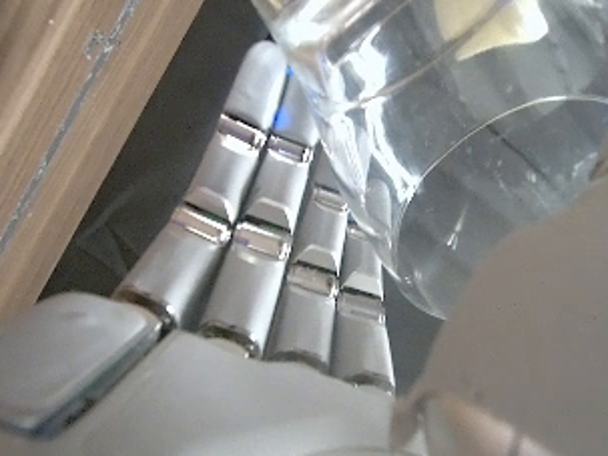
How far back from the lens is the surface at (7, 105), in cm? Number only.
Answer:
19
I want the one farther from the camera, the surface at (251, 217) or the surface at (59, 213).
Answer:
surface at (59, 213)
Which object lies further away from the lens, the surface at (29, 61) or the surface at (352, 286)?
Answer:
surface at (29, 61)
